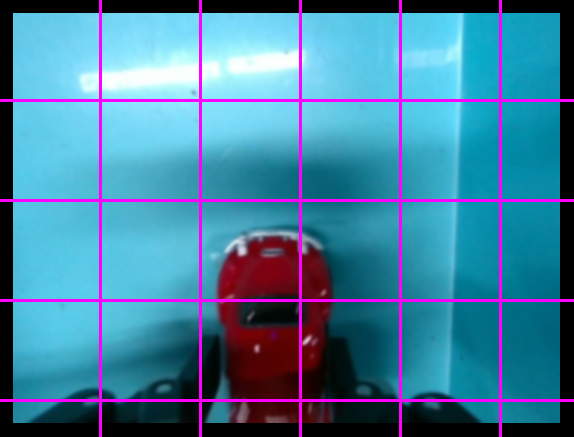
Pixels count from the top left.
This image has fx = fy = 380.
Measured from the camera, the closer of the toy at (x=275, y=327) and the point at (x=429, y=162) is the toy at (x=275, y=327).
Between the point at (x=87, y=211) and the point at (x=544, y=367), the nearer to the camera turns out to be the point at (x=544, y=367).
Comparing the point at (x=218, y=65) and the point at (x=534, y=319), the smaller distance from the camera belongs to the point at (x=534, y=319).
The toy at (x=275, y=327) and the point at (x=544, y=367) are 92 mm apart.
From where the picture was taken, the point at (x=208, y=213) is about 161 mm away.
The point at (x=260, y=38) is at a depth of 147 mm.
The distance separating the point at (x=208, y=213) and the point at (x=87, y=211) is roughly 49 mm.
